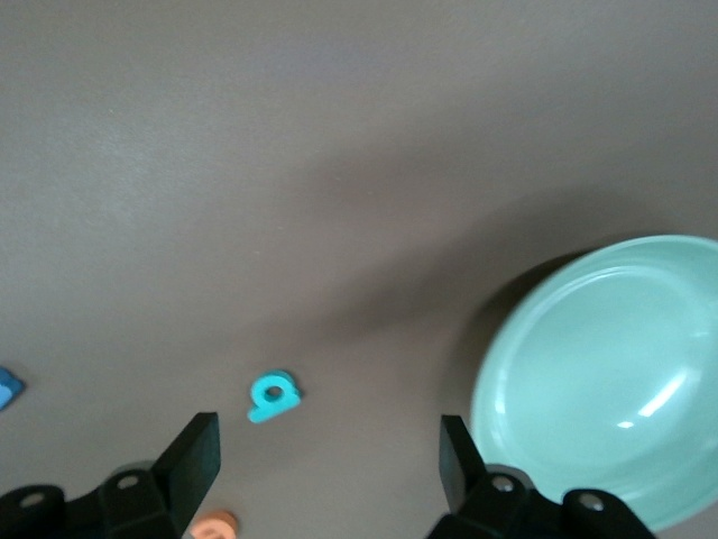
The depth of the point at x=360, y=36 is 21.4 cm.
The distance from the camera to the point at x=100, y=183 comes out to 22.2 cm.
A straight line from the pale mint-green plate at x=606, y=371 to the point at x=100, y=183 would be 31.2 cm long.
The image puts the pale mint-green plate at x=606, y=371 at a depth of 27.1 cm.
The point at x=416, y=442 lies at roughly 27.7 cm from the camera.
The point at x=503, y=381 has a depth from the camera of 26.1 cm.
The distance from the camera to the point at x=640, y=83 is 23.2 cm.
The distance from the camera to the point at x=540, y=43 comes out to 22.2 cm.
